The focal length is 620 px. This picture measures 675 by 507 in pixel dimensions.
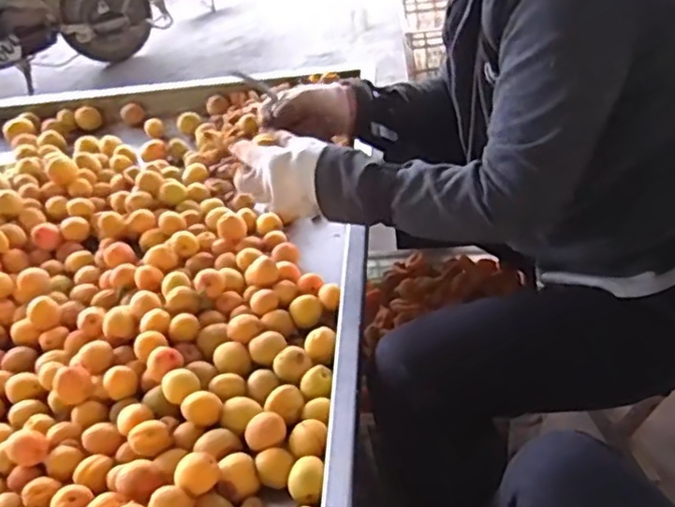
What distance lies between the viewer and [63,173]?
3.486 ft

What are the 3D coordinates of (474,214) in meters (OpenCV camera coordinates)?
(0.144, -0.039, 0.639)

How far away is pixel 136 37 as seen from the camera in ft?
8.982

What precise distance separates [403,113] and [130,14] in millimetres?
2083

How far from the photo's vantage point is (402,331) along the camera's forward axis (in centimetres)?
67.5

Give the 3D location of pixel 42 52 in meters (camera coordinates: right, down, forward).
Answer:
(-1.076, -0.721, 2.578)

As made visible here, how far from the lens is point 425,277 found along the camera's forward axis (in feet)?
3.313

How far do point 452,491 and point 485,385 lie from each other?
155 millimetres

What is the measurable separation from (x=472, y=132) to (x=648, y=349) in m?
0.326

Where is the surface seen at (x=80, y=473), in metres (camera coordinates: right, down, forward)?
(-0.255, 0.223, 0.627)

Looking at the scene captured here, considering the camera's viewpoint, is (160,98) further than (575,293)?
Yes

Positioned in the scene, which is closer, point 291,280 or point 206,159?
point 291,280

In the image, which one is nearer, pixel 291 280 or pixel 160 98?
pixel 291 280

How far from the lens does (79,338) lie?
0.799m

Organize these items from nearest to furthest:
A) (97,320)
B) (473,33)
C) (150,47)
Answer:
(473,33)
(97,320)
(150,47)

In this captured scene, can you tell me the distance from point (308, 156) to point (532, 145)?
0.249 meters

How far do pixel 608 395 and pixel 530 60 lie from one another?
39.9 centimetres

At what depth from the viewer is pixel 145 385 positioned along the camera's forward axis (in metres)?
0.715

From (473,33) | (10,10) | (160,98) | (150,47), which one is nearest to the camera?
(473,33)

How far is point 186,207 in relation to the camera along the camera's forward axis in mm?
1014

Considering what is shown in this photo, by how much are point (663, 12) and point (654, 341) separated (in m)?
0.342

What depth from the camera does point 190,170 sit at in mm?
1088

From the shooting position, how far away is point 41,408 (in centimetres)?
73.6
